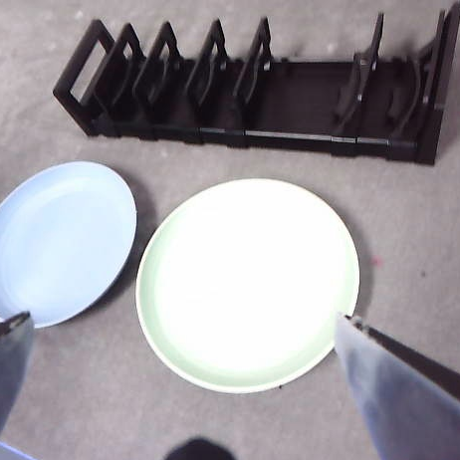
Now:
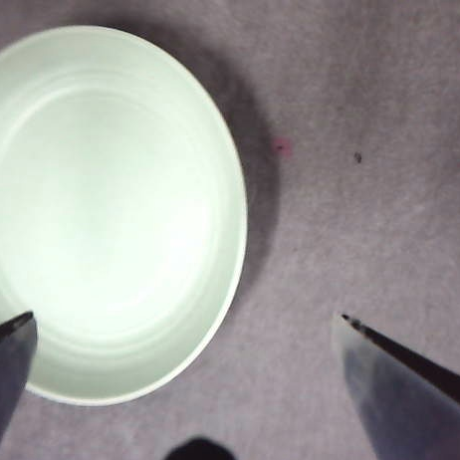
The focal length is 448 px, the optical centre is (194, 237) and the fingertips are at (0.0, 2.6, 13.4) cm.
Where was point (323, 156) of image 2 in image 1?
[402, 270]
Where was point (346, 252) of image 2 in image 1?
[414, 325]
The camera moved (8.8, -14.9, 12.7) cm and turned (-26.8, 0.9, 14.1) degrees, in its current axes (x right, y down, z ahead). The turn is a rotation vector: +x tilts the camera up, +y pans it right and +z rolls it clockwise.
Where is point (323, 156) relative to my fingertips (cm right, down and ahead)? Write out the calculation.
Match in image 1: (402, 270)
Lens distortion: small
Corrected for the turn = (402, 270) rotated by (26.8, -0.9, -14.1) degrees = (390, -6)
Disparity in y = -6 − 156 = -162 px
Pixels from centre = -6 − 237 = -243 px
Depth = (focal length × move down − pixels from centre × move ahead) ÷ disparity = (448 × (-14.9) − (-243) × 12.7) ÷ (-162) = (-6675.2 − (-3086.1)) ÷ (-162) = -3589.1 ÷ (-162) = 22.2 cm
Right of the camera = (x − centre x) × depth ÷ focal length = (323 − 194) × 22.2 ÷ 448 = 6.4 cm
Down from the camera = (y − centre y) × depth ÷ focal length = (156 − 237) × 22.2 ÷ 448 = -4.0 cm
From the fingertips = (right, down, depth) − fingertips = (6.4, -4.0, 22.2) − (0.0, 2.6, 13.4) = (6.4, -6.6, 8.8) cm
If I closed now, would that point be between the fingertips? no
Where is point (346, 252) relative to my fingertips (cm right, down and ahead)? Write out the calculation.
Match in image 1: (414, 325)
Lens distortion: small
Corrected for the turn = (414, 325) rotated by (26.8, -0.9, -14.1) degrees = (404, 54)
Disparity in y = 54 − 252 = -198 px
Pixels from centre = 54 − 237 = -183 px
Depth = (focal length × move down − pixels from centre × move ahead) ÷ disparity = (448 × (-14.9) − (-183) × 12.7) ÷ (-198) = (-6675.2 − (-2324.1)) ÷ (-198) = -4351.1 ÷ (-198) = 22.0 cm
Right of the camera = (x − centre x) × depth ÷ focal length = (346 − 194) × 22.0 ÷ 448 = 7.5 cm
Down from the camera = (y − centre y) × depth ÷ focal length = (252 − 237) × 22.0 ÷ 448 = 0.7 cm
From the fingertips = (right, down, depth) − fingertips = (7.5, 0.7, 22.0) − (0.0, 2.6, 13.4) = (7.5, -1.9, 8.6) cm
If I closed now, would that point be between the fingertips? no
